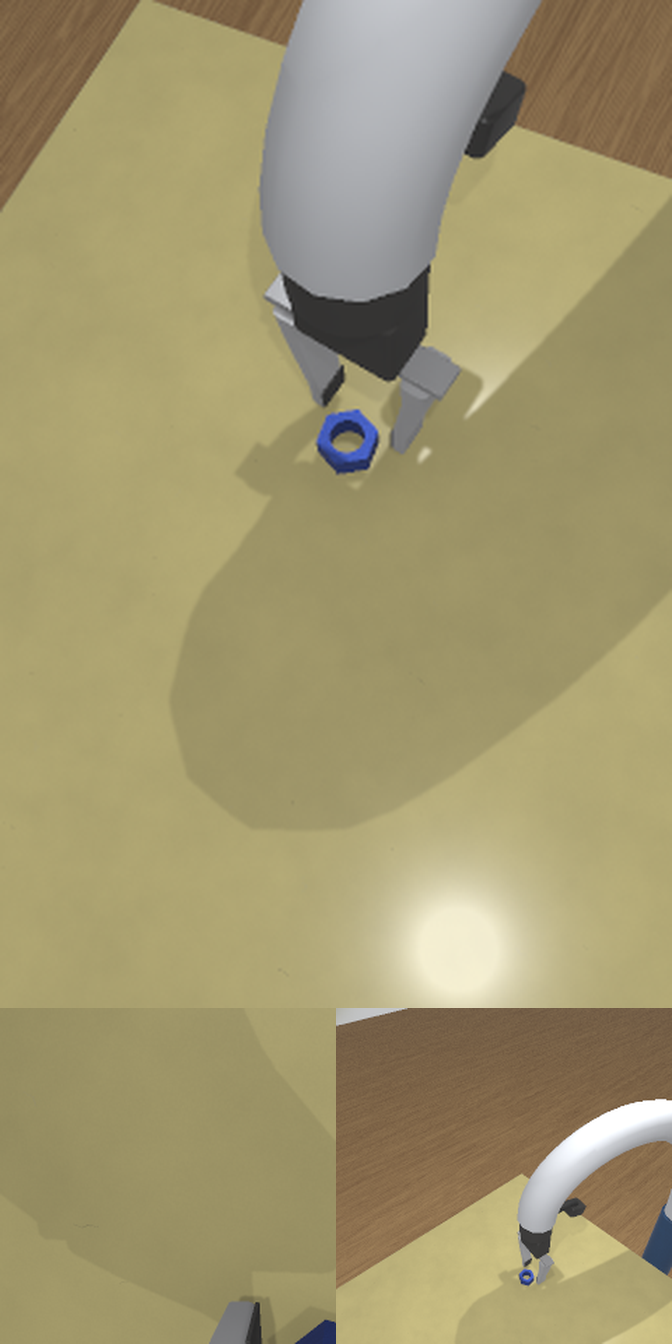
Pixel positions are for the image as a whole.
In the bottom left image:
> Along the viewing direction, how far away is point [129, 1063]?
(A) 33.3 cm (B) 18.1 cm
(B)
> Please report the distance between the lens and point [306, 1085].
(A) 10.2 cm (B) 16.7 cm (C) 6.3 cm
(B)
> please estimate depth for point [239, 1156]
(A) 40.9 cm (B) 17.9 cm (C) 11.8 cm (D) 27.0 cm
(B)
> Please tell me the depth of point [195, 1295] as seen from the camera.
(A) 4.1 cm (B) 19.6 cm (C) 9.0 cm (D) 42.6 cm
(B)
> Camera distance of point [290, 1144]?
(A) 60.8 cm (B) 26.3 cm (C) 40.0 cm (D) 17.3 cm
(D)
